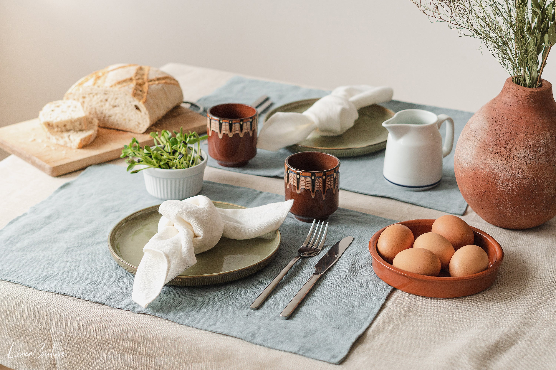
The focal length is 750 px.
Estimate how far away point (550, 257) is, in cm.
98.4
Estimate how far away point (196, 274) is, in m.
0.90
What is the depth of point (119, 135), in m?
1.36
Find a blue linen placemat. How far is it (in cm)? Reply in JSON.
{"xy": [349, 167], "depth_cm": 125.1}
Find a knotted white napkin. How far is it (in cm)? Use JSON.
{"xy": [196, 237], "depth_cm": 93.1}
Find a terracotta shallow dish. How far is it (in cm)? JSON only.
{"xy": [441, 280], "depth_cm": 87.6}
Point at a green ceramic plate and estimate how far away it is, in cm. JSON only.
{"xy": [208, 261], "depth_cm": 94.0}
